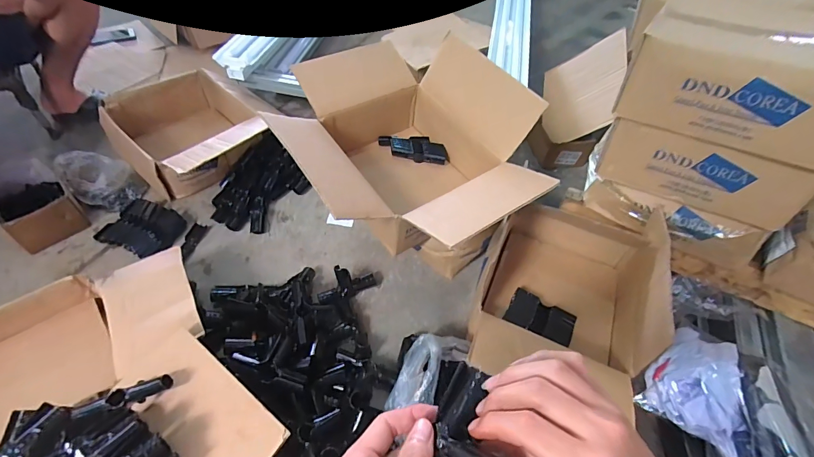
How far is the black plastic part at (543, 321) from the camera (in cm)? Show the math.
Edge pixels: (509, 302), (573, 331)
True size ≈ 14.1 cm
Apparent size = √((573 - 509)² + (331 - 302)²) = 70 px
Focal length ≈ 400 px
Depth = focal length · true size / apparent size = 400 · 14.1 / 70 = 80.6 cm
